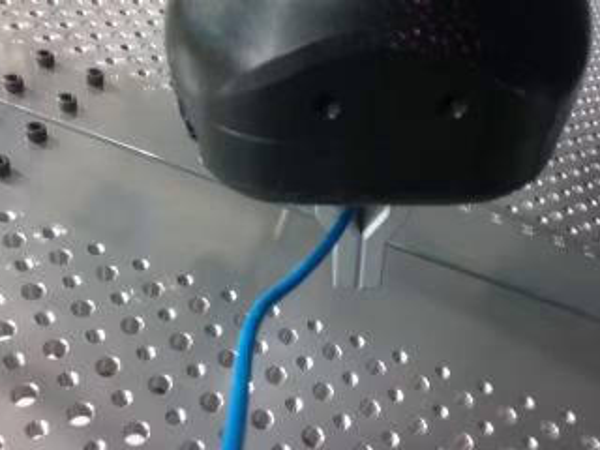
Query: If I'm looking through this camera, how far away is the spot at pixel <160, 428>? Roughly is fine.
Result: 20 cm.
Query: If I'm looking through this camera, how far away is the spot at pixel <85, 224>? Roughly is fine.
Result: 26 cm.
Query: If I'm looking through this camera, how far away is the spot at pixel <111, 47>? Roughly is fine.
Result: 36 cm.
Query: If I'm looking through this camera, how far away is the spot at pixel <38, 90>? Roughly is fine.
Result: 31 cm.
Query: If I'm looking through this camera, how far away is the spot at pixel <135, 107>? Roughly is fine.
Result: 32 cm.
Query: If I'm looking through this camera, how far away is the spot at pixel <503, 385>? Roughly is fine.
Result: 25 cm.
